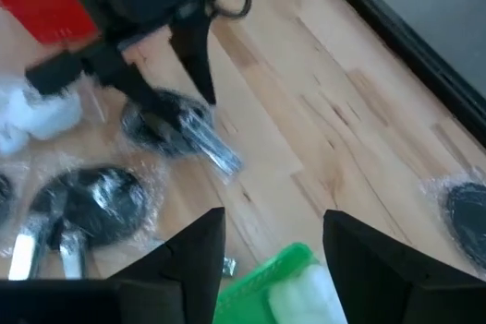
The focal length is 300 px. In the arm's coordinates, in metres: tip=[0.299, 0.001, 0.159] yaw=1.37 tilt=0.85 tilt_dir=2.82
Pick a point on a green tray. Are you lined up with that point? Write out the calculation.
Green tray: pixel (242, 312)
Where the gripper would land, going straight down: (232, 281)
Offset right in the picture ~ 0.009 m
Offset up in the picture ~ -0.025 m
Picture right, in the arm's axes = (cos(yaw), sin(yaw)) = (cos(1.37), sin(1.37)) = (0.199, 0.980)
Picture up, in the arm's axes = (-sin(yaw), cos(yaw)) = (-0.980, 0.199)
Move = offset right * picture right + offset up * picture up = 0.009 * (0.199, 0.980) + (-0.025) * (-0.980, 0.199) = (0.026, 0.004) m
New position = tip + move = (0.299, 0.001) + (0.026, 0.004) = (0.325, 0.005) m
Distance to move = sqrt(0.026**2 + 0.004**2) = 0.026 m
Lined up (within 0.02 m)? 0.026 >= 0.02, so no
